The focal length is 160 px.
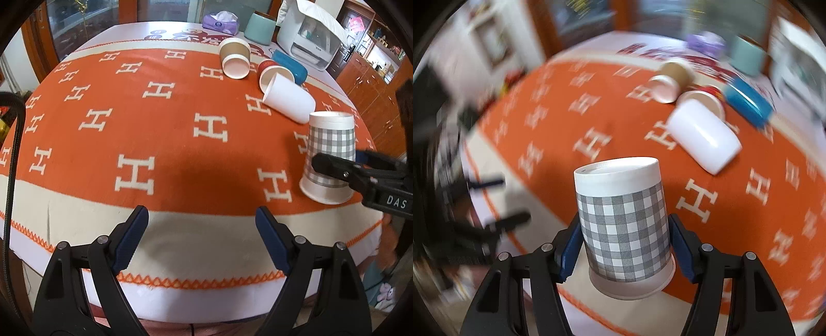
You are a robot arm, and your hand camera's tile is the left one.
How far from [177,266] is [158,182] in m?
0.09

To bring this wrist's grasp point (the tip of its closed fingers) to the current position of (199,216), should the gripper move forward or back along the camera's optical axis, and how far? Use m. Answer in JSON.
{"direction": "forward", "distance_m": 0.030}

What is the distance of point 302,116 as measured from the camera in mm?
233

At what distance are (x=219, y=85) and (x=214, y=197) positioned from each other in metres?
0.20

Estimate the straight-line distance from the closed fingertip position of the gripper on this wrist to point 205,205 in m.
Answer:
0.04

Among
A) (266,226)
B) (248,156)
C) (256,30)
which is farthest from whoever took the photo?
(256,30)

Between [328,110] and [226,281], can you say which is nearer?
[226,281]

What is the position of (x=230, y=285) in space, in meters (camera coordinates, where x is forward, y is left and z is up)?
(0.128, -0.029, -0.129)

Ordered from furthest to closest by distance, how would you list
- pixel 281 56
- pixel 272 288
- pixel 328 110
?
pixel 328 110 > pixel 281 56 > pixel 272 288

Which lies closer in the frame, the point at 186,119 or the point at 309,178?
the point at 309,178

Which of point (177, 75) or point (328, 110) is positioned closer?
point (177, 75)

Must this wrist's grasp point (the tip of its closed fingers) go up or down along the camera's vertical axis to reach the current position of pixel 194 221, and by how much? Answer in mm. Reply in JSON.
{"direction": "down", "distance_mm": 27}

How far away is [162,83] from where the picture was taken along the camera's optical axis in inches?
9.76

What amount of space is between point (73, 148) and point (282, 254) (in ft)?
0.84

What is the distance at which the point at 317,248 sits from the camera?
6.2 centimetres

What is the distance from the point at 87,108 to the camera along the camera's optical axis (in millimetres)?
201

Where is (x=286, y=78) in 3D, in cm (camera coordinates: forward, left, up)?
(22.6, -15.0, 15.1)

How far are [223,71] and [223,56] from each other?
0.116 feet

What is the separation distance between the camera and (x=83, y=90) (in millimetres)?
220

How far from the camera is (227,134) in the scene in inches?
8.45

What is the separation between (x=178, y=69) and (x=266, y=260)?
34.6cm

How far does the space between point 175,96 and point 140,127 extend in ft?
0.26

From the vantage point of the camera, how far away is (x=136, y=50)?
0.30m

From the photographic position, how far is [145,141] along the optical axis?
19.1 centimetres

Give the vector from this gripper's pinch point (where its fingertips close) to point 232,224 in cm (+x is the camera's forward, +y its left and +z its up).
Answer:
(3.0, -3.2, -3.2)

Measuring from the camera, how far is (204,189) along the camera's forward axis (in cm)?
17.4

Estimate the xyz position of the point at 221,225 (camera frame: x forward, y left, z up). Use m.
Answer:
(0.159, -0.020, -0.067)
